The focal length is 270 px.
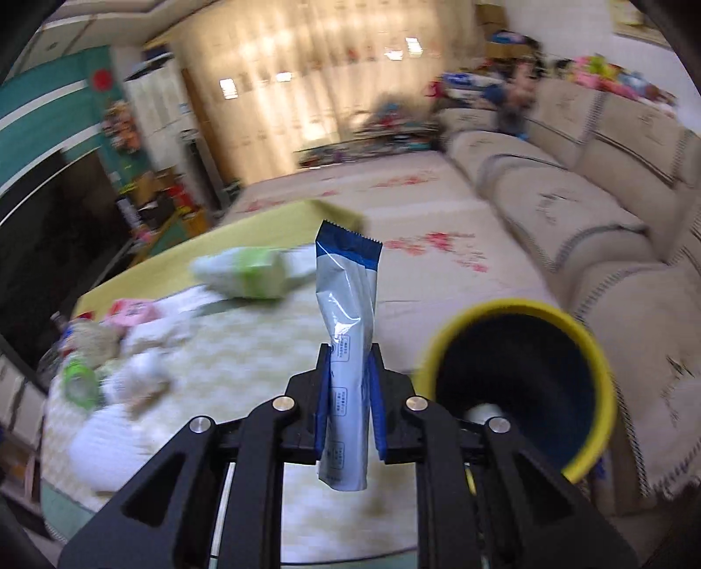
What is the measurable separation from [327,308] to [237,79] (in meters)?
2.919

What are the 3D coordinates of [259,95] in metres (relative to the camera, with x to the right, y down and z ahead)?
(-0.873, -1.885, 2.058)

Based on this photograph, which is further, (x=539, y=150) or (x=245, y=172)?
(x=245, y=172)

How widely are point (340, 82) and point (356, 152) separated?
0.811 metres

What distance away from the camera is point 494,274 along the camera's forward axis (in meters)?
0.938

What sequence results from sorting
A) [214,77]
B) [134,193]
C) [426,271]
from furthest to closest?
[214,77], [134,193], [426,271]

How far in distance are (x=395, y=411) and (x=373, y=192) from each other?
1688 mm

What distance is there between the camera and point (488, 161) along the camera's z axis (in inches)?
46.38

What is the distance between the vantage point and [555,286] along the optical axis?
74.5cm

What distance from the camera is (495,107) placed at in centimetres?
145.2

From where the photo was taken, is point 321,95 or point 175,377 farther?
point 321,95

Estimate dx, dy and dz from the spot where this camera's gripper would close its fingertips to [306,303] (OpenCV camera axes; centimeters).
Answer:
(-4.7, -1.9, 15.9)

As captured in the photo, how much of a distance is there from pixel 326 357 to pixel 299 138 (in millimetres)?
2838

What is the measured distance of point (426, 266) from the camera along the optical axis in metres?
1.053

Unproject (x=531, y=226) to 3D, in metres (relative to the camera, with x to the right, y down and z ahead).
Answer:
(0.707, -0.235, 0.849)

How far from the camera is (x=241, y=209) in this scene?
1.983 metres

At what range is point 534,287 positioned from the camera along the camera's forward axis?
845 millimetres

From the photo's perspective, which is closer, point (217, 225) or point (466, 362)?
point (466, 362)

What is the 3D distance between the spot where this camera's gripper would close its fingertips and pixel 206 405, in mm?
181

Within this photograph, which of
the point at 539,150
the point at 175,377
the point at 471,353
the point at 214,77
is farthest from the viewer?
the point at 214,77

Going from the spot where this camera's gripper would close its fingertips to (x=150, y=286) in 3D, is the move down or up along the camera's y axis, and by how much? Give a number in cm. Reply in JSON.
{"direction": "up", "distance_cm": 3.8}

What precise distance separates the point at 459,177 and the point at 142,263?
1788mm

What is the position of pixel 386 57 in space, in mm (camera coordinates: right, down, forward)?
(357, -2160, 1832)

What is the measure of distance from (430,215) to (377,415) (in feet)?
4.498

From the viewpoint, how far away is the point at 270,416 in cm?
6.9

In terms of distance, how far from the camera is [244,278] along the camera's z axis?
0.913 feet

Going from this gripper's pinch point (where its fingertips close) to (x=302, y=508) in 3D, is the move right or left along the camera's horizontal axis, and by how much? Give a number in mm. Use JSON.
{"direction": "left", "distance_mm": 34}
